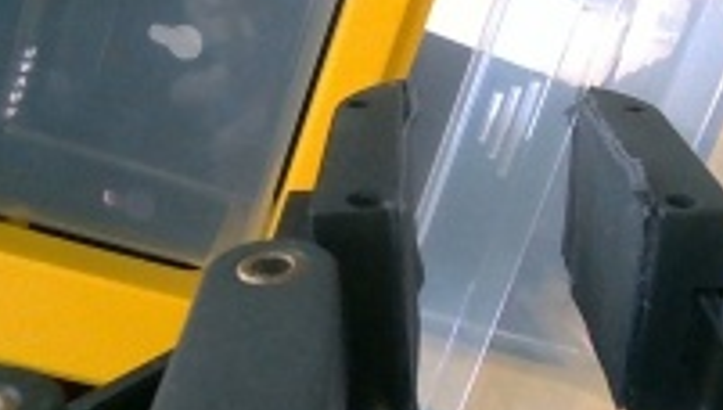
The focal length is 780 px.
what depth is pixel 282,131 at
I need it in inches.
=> about 6.8 in
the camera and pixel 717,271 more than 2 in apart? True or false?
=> true
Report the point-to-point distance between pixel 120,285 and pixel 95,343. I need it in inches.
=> about 0.5 in
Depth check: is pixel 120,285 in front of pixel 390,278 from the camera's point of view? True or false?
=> false
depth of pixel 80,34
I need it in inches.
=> about 6.5 in
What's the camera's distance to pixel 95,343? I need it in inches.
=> about 6.4 in
